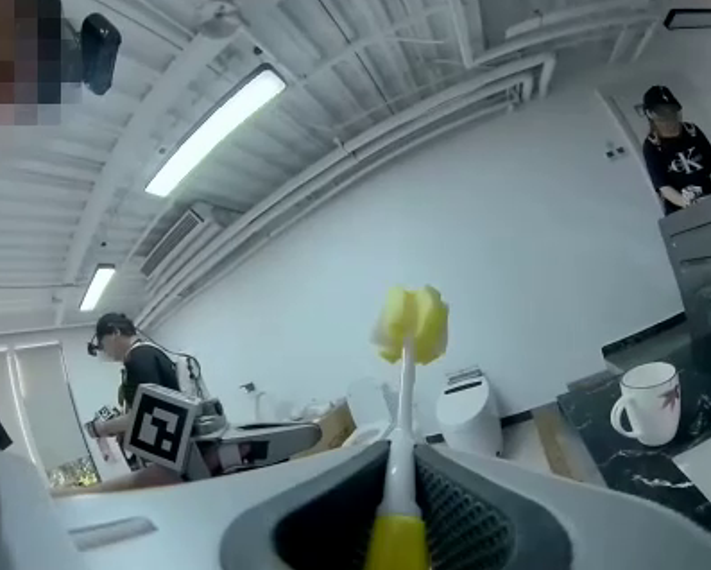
Report the depth value at pixel (597, 420). I need it in feet. The depth is 1.0 ft.
How far from the camera would you say pixel (484, 235) is, in feet? 6.4 ft or so.
Estimate the distance between the camera and pixel (344, 404). I need it in feet. Approximately 7.5 ft.
What's the range from the camera to pixel (369, 221), in feet? It's roughly 7.9 ft from the lens.
closest to cam between pixel (579, 334) and pixel (473, 110)? Should be pixel (579, 334).
